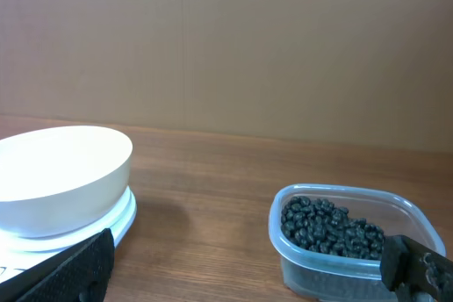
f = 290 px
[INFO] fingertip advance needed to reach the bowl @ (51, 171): 24 centimetres
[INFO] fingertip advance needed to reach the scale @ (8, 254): 14 centimetres
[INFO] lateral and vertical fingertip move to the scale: 25 centimetres left; 15 centimetres down
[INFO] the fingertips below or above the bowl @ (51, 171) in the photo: Below
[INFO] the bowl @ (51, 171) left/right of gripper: Left
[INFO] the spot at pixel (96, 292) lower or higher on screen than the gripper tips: Lower
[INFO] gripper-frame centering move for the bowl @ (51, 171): 26 centimetres left; 11 centimetres down
